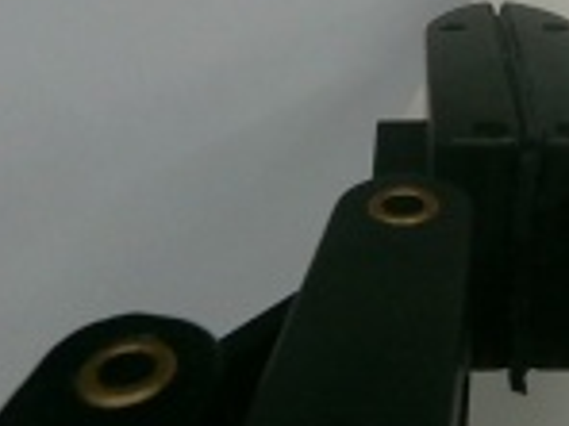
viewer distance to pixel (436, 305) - 6 cm.
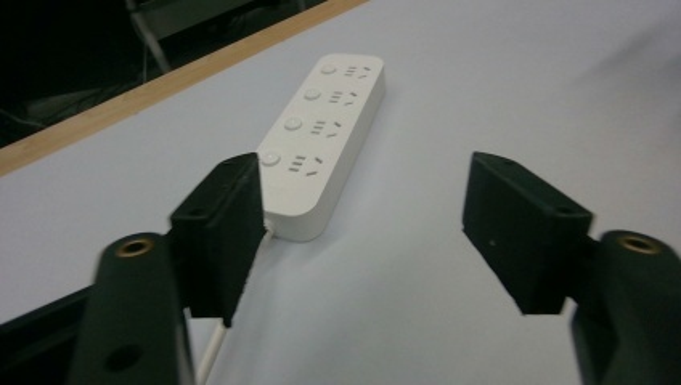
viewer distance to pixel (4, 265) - 27 cm.
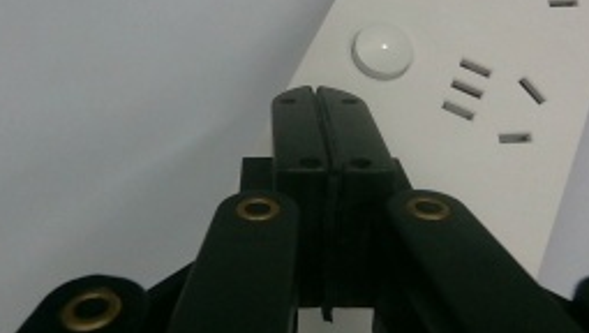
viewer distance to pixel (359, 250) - 8 cm.
